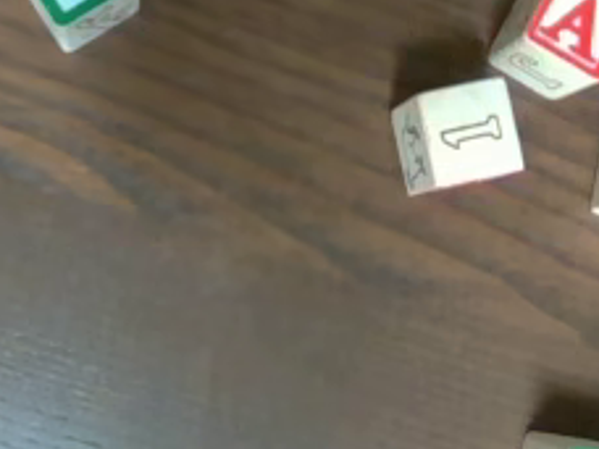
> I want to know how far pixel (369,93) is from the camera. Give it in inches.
Maybe 12.0 inches.
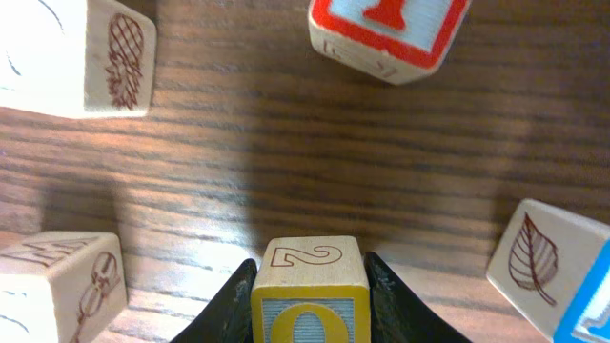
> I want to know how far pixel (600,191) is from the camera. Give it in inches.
Maybe 3.8 inches.
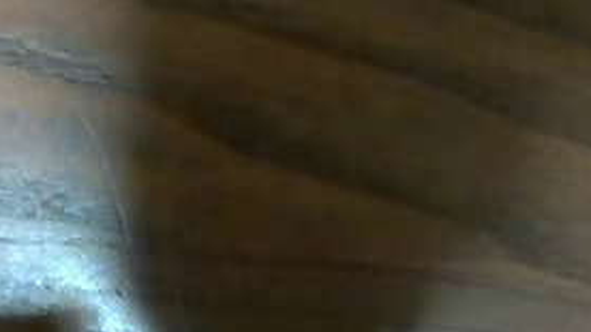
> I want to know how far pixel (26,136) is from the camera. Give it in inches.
Maybe 3.9 inches.
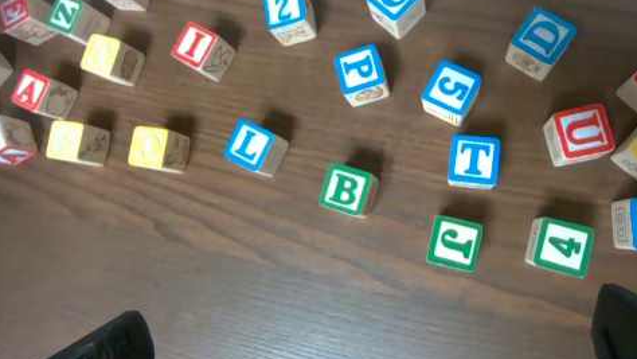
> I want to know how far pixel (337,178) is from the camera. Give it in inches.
Maybe 11.5 inches.
